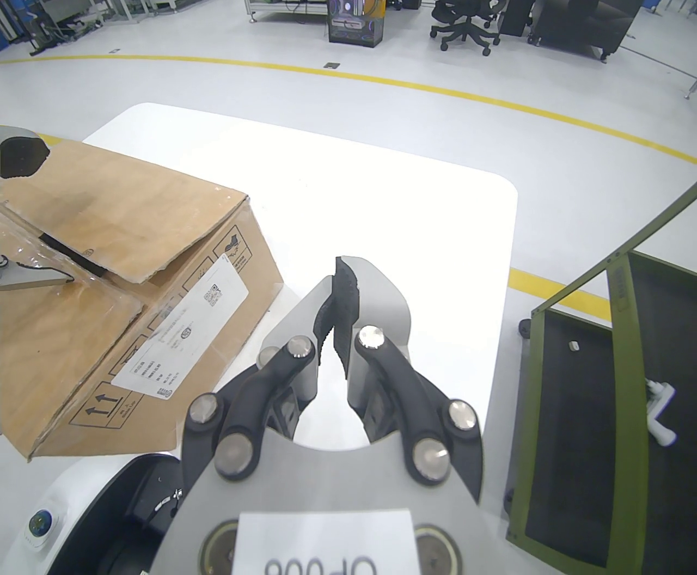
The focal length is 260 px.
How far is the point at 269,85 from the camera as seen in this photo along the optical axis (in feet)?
6.430

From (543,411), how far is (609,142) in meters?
1.875

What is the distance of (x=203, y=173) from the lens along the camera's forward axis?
52.2 centimetres

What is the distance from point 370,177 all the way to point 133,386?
0.451 meters

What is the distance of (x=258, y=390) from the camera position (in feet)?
0.236

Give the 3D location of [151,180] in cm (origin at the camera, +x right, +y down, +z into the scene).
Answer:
(-18.6, -9.9, 25.7)

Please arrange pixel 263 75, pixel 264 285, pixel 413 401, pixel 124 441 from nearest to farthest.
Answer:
pixel 413 401, pixel 124 441, pixel 264 285, pixel 263 75

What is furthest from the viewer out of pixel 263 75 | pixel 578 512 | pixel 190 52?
pixel 190 52

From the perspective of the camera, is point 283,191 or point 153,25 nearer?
point 283,191

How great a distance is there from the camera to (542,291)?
3.298ft

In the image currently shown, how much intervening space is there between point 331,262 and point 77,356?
0.952 feet

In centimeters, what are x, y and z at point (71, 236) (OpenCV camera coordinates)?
(-23.5, -3.8, 22.1)

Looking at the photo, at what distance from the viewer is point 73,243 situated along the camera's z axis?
21.7 cm

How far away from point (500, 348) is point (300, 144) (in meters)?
0.920

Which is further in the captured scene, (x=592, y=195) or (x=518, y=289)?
(x=592, y=195)

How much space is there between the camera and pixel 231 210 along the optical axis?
9.02 inches

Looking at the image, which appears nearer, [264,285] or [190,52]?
[264,285]

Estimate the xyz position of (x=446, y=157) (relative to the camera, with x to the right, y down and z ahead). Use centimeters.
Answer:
(61.8, -68.3, 143.8)

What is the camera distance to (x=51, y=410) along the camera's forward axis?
15.8 centimetres

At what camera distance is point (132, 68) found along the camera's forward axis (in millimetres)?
2327

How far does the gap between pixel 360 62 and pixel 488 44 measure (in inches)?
44.56

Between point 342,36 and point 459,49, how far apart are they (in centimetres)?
107.0

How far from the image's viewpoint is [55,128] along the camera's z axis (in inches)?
73.47
